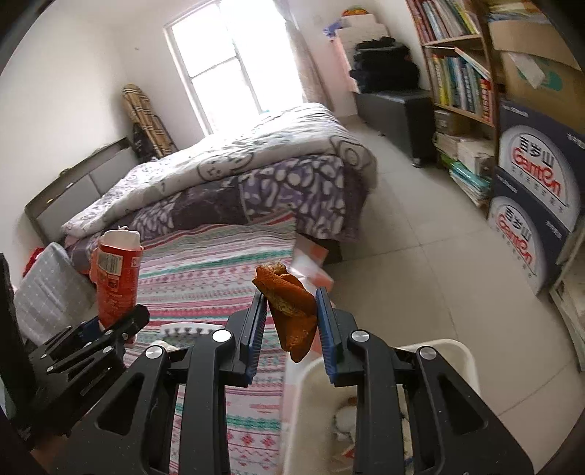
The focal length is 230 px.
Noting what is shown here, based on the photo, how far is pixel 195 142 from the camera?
2.519m

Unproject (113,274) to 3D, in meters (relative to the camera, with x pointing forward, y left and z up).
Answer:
(0.132, 0.138, -0.027)

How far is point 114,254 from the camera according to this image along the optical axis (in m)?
0.133

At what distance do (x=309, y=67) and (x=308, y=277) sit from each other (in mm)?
2323

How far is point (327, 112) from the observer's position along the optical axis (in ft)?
3.417

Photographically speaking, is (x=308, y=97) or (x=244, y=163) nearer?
(x=244, y=163)

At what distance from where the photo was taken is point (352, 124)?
2.125 m

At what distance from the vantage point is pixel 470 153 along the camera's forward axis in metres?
0.605

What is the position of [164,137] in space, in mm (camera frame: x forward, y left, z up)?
(2331, 1628, 1288)

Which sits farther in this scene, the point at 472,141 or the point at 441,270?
the point at 472,141

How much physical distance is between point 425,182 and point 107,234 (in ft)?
3.828

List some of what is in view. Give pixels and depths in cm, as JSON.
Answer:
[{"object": "white bin", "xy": [453, 351], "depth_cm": 20.4}, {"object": "crumpled orange peel", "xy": [293, 311], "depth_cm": 11.2}]

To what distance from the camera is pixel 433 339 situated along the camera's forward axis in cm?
43.8

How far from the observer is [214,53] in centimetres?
184.5

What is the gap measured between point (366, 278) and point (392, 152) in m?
1.046

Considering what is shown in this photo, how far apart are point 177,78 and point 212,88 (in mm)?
513

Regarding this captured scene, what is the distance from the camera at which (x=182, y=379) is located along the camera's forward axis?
6.4cm

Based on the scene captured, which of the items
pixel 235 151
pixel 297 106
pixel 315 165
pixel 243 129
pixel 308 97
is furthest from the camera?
pixel 308 97
